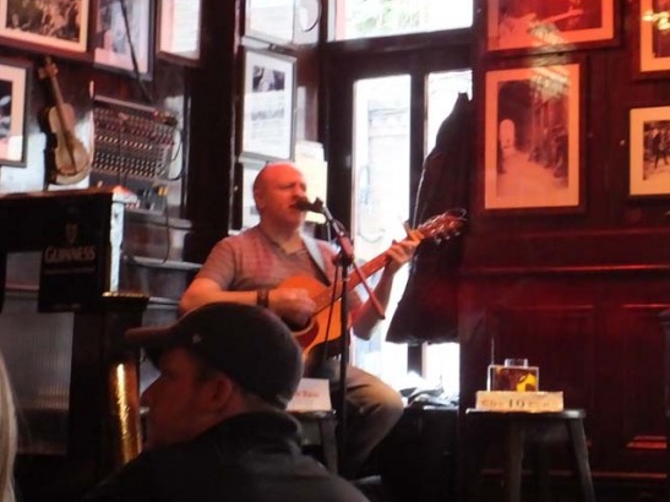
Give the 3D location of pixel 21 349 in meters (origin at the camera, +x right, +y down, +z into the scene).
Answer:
(-1.31, 0.41, 5.93)

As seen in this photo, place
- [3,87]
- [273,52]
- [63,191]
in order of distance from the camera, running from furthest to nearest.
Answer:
[273,52] > [3,87] > [63,191]

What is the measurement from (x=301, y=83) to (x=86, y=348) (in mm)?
3246

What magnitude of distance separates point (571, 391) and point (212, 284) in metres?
1.87

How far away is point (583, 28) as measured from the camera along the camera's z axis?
272 inches

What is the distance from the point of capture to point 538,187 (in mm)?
6973

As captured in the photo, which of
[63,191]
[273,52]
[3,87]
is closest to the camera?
[63,191]

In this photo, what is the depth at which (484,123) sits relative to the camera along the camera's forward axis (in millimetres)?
7176

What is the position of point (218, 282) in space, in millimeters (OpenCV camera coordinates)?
(-507, 135, 6126)

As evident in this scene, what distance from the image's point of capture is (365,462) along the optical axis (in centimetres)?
661

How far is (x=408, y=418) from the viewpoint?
23.0 ft

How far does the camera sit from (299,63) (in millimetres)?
7825

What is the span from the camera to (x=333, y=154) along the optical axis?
8.00 meters

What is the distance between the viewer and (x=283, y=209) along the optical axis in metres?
6.23

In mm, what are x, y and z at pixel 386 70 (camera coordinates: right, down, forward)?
(292, -1030, 7851)

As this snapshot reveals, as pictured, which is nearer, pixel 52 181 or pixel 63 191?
pixel 63 191

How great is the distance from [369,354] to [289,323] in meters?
1.98

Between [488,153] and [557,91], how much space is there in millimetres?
490

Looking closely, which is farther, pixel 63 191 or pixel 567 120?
pixel 567 120

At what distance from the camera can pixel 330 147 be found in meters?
8.01

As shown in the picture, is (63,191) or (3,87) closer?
(63,191)

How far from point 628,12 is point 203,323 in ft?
14.8

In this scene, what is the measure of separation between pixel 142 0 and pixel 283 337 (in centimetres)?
456
